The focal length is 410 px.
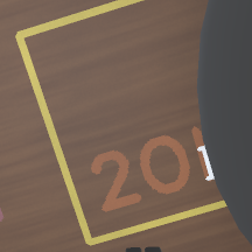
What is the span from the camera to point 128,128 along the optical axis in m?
0.166

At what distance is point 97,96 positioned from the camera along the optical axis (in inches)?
6.37

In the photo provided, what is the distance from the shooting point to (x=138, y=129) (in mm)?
166

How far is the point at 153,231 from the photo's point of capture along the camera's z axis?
6.97 inches

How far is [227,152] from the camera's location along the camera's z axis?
0.153 m
